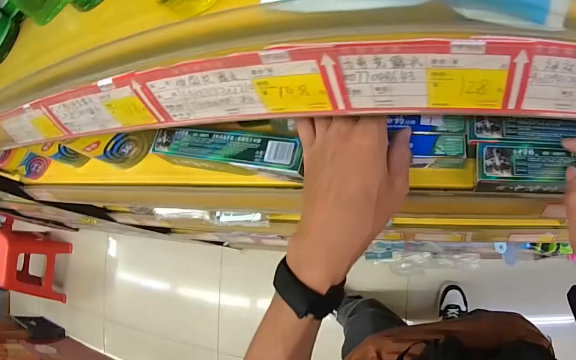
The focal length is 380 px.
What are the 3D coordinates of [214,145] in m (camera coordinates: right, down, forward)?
(-0.080, -0.037, 0.400)

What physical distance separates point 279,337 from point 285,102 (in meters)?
0.213

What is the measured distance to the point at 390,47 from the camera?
11.9 cm

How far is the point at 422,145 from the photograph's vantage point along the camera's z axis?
1.118 feet

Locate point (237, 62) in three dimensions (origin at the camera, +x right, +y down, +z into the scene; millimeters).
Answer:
(-21, -45, 142)

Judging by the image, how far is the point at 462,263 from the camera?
1011mm

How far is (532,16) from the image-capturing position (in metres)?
0.098

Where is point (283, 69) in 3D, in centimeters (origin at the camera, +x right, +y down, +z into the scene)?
(-0.3, -4.2, 14.0)

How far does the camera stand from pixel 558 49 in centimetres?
9.6

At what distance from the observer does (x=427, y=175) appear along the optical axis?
1.193ft

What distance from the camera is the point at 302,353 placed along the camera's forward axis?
302 mm

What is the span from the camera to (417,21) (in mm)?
111

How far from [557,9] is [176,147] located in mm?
400

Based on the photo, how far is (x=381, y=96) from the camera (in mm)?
141

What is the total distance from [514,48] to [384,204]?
0.613 feet
